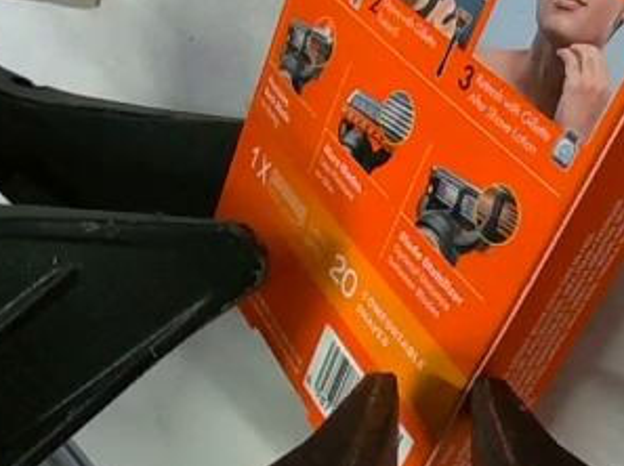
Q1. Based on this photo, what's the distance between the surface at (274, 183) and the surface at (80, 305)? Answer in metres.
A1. Around 0.052 m.

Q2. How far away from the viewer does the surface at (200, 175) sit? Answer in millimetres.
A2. Around 234 mm.

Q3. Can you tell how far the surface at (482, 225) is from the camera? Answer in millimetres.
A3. Around 138 mm.

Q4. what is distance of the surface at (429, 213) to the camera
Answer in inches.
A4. Around 5.9 in.

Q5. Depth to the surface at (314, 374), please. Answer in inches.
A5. Around 7.0 in.

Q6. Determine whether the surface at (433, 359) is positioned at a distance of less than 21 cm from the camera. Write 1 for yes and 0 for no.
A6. 1

